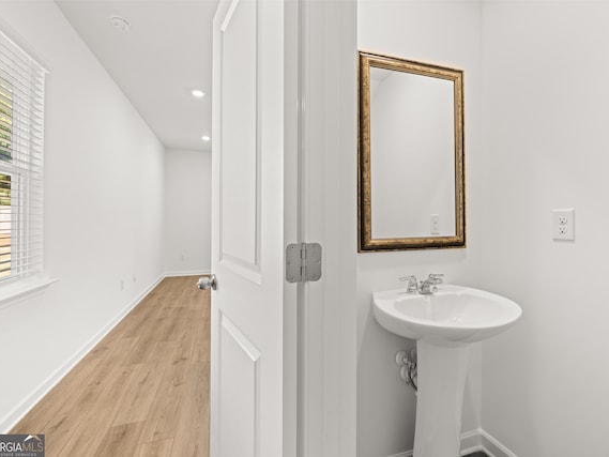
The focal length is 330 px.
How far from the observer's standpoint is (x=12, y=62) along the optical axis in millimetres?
1912

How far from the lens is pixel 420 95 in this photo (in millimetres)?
1531

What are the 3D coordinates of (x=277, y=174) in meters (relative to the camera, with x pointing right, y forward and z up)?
(-0.05, 0.69, 0.11)

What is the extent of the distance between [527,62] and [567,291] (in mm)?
971

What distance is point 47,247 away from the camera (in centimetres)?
226

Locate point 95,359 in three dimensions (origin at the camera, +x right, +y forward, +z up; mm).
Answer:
(-1635, 2702, -1026)

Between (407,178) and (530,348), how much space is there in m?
0.91

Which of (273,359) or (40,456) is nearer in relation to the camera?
(273,359)

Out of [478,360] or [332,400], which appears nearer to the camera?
[332,400]

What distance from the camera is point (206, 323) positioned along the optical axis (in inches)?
141

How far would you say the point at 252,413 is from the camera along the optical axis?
0.85 metres

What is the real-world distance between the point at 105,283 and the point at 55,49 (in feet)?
6.61

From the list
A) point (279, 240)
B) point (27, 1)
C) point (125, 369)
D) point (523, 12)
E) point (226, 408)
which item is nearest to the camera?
point (279, 240)

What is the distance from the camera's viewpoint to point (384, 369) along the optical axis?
147 centimetres

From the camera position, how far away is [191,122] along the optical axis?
481 centimetres

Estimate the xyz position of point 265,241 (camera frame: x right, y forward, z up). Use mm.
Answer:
(-86, 759, -29)

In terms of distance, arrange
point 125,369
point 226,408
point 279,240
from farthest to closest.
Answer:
point 125,369
point 226,408
point 279,240

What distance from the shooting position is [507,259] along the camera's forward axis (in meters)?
1.50

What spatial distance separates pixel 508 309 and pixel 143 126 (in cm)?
498

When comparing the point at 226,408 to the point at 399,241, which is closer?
the point at 226,408

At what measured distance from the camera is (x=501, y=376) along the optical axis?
153 centimetres

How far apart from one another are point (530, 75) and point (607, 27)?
28 cm

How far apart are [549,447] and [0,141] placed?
9.87ft
